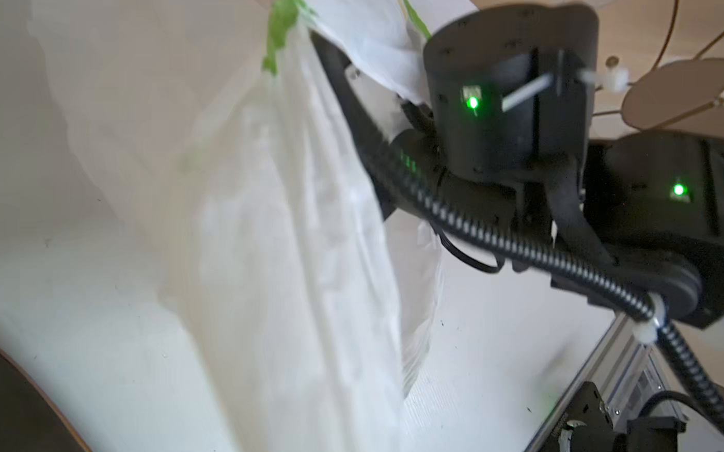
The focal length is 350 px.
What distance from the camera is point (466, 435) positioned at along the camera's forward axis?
1.277 feet

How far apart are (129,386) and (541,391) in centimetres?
47.0

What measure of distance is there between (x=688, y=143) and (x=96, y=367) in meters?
0.367

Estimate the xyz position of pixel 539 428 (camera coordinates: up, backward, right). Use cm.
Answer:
(-23.8, -45.2, 22.3)

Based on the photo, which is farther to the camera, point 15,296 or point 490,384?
point 490,384

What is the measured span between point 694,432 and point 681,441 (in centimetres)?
1.5

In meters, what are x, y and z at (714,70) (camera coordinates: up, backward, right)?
(0.198, -0.482, 0.479)

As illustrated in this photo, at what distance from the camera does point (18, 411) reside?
7.88 inches

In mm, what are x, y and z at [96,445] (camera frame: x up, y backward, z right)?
(-137, -228, -178)

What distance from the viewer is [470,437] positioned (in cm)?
39.2

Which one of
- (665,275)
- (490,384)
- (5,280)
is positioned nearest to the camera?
(665,275)

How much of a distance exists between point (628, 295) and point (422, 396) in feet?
0.849

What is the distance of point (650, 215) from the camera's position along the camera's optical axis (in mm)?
160

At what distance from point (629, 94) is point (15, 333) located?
2.543 feet

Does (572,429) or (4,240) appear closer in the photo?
(4,240)

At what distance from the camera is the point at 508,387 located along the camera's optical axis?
1.444 ft

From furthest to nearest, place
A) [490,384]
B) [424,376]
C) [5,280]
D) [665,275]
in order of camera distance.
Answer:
[490,384]
[424,376]
[5,280]
[665,275]

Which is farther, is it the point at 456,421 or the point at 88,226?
the point at 456,421

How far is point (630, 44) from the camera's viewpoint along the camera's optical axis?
53.5 cm

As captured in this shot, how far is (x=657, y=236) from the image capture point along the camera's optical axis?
158mm

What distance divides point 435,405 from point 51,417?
32.4cm

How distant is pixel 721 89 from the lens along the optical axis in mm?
484

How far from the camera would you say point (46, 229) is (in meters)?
0.238
